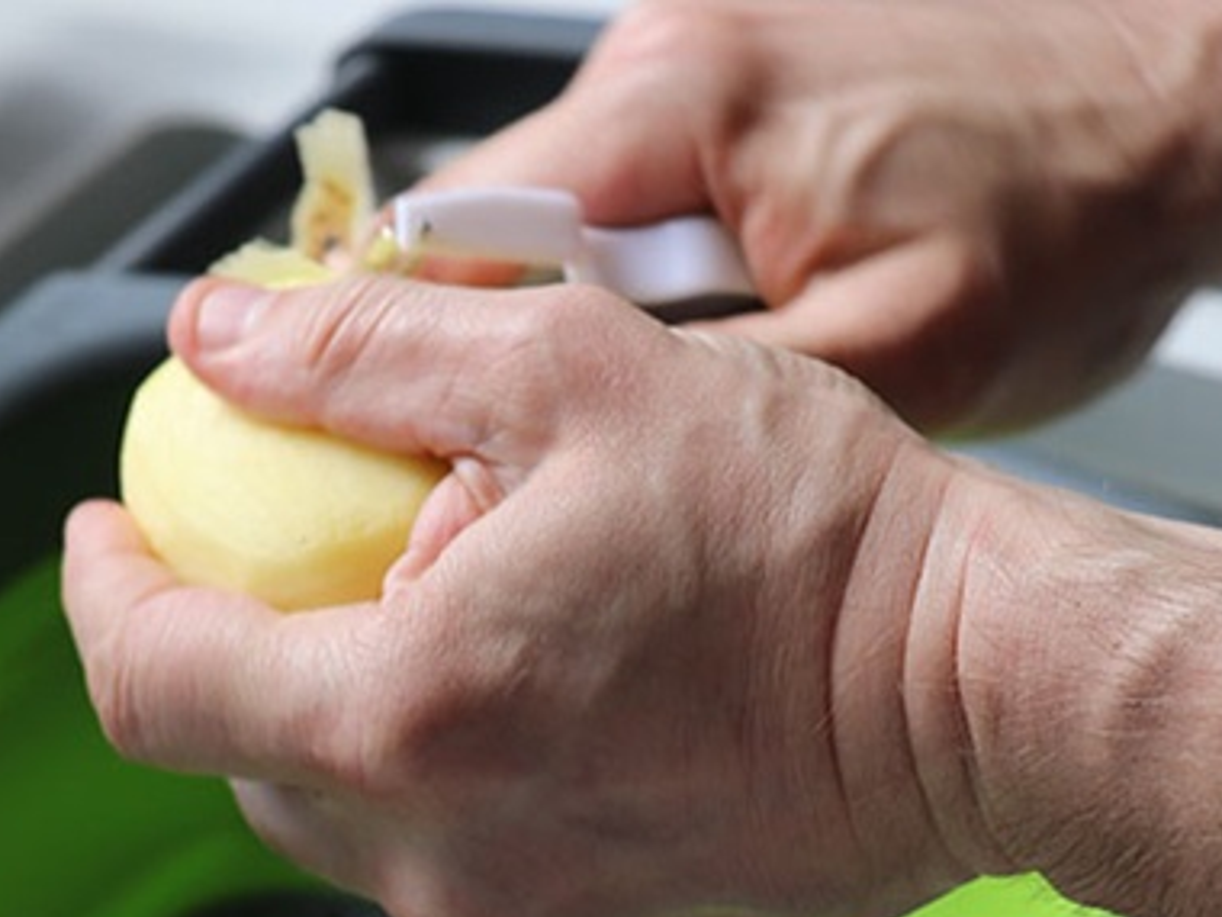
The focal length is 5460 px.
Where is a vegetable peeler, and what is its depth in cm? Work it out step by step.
Location: (577, 246)
Opposite edges: (387, 207), (750, 278)
Apparent size = √((750 − 387)² + (278 − 207)²) = 370 px
Real size ≈ 7.0 cm
Distance = focal length × real size ÷ apparent size = 5460 × 7.0 ÷ 370 = 103.3 cm
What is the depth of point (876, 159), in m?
1.044
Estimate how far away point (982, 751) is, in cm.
89.4
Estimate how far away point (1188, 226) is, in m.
1.072
